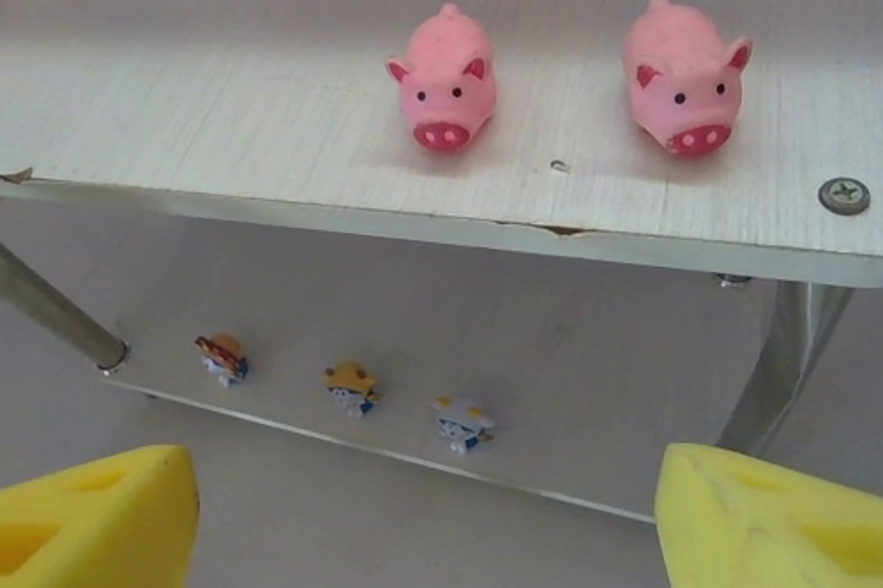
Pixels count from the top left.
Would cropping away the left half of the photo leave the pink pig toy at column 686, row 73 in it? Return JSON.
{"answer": "yes"}
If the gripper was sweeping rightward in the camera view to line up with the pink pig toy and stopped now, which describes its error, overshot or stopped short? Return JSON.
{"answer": "stopped short"}
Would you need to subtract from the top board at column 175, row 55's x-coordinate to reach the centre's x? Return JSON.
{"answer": "no"}
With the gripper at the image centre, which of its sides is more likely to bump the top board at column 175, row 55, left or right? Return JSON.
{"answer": "left"}
